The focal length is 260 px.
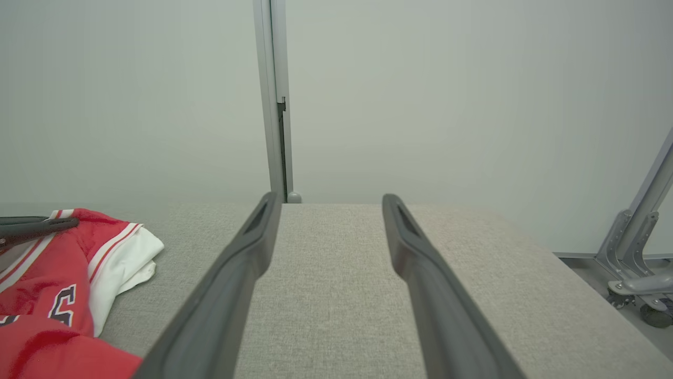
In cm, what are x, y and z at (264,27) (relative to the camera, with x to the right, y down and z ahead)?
(-15.2, -34.7, 55.5)

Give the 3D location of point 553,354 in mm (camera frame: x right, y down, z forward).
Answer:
(181, 138, 201)

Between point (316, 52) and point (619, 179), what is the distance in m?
0.871

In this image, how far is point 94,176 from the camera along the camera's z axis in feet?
2.302

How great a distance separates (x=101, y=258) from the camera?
0.828ft

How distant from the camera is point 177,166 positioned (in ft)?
2.253

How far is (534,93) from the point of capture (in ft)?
1.921

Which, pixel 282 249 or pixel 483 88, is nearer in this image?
pixel 282 249

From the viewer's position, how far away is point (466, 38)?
54.7cm

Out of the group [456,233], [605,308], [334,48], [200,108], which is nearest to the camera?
[605,308]

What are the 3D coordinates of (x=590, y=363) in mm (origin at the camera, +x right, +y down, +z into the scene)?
(208, 144, 194)

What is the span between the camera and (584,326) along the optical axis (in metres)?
0.227

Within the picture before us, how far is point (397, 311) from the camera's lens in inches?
9.29

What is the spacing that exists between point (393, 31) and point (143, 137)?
0.662 m

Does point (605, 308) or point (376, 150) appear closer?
point (605, 308)

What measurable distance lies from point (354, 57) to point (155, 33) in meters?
0.445

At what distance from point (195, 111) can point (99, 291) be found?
0.506 meters

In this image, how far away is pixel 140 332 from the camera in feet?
0.682

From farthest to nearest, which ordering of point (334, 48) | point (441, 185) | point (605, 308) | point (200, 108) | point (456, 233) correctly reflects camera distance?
1. point (441, 185)
2. point (200, 108)
3. point (334, 48)
4. point (456, 233)
5. point (605, 308)

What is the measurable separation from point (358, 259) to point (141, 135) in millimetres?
670

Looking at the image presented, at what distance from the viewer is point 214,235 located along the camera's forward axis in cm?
33.4

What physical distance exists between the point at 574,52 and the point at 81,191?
1.324 meters
